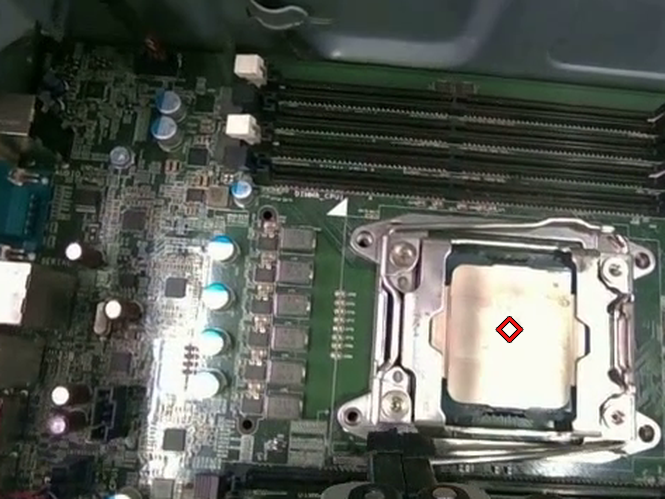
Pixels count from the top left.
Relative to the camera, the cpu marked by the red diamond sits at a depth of 176 millimeters.
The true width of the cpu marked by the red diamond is 42 millimeters.
